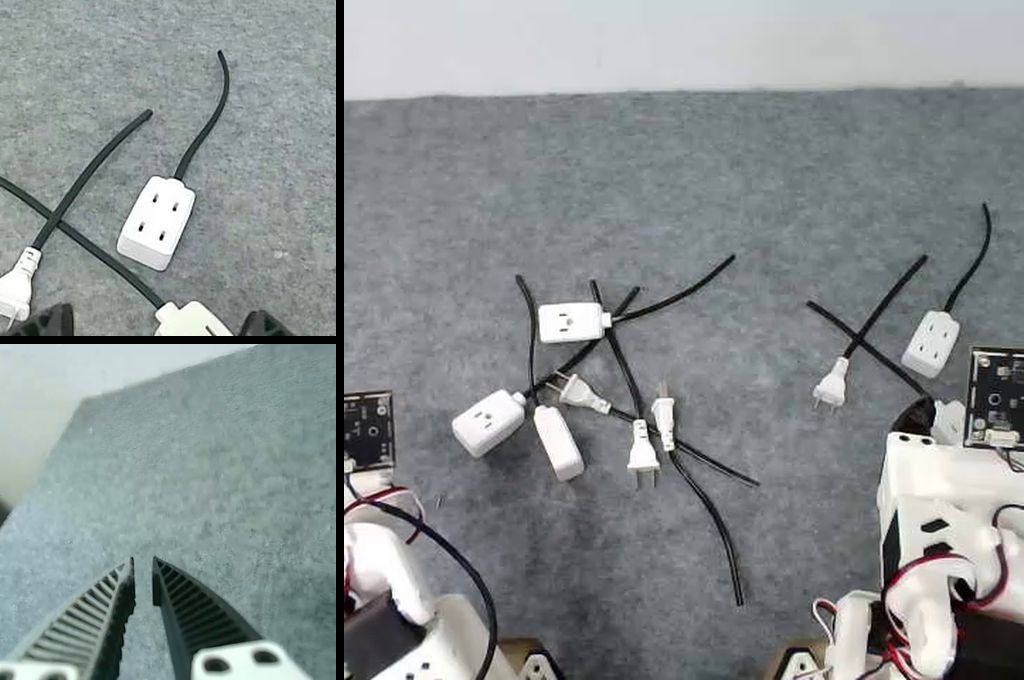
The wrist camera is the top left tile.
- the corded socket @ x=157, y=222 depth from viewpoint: 30.8 centimeters
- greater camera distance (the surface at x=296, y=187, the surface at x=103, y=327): the surface at x=296, y=187
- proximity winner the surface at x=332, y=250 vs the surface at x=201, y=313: the surface at x=201, y=313
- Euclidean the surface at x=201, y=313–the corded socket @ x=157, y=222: 5.4 centimeters
